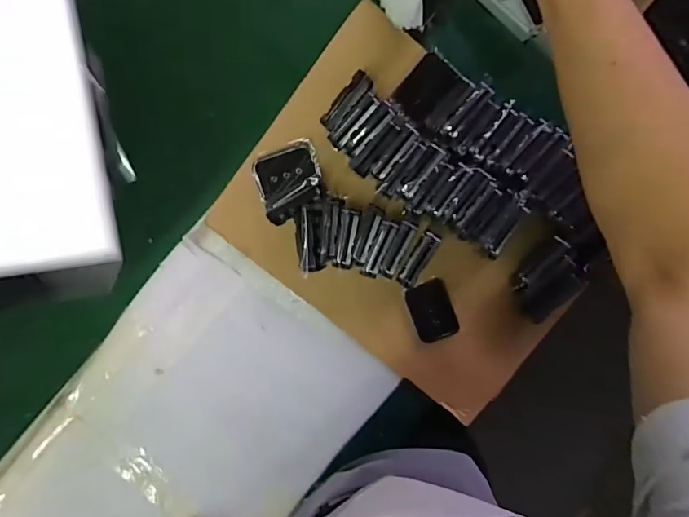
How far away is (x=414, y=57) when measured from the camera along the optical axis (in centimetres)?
60.6

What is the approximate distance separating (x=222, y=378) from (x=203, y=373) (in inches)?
1.18

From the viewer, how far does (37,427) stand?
72.2 centimetres

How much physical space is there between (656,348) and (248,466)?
620mm

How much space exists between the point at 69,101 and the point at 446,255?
0.493 metres

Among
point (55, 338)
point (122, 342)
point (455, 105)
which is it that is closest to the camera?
point (455, 105)

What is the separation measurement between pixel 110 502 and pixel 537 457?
716mm

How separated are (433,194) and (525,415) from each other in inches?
18.34

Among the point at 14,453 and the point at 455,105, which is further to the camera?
the point at 14,453

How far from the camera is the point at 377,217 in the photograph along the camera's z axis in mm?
604

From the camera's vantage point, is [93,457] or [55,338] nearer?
[93,457]

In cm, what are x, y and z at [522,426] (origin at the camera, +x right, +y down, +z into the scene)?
(31.7, 29.9, 81.7)

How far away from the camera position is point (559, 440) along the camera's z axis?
764 millimetres

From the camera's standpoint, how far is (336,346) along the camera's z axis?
69.0 cm

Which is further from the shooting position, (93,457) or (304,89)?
(93,457)

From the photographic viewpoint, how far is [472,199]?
59.6cm

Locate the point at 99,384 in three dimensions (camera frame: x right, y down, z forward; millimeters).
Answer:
(-379, 194, 707)

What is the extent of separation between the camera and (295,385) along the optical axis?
702 mm

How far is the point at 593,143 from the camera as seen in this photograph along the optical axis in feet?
0.994

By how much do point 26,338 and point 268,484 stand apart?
1.704 ft

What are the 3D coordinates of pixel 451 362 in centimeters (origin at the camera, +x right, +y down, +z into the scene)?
(15.8, 15.3, 67.6)

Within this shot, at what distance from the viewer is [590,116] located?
0.980 feet

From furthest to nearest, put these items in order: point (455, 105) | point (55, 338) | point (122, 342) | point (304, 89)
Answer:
1. point (55, 338)
2. point (122, 342)
3. point (304, 89)
4. point (455, 105)
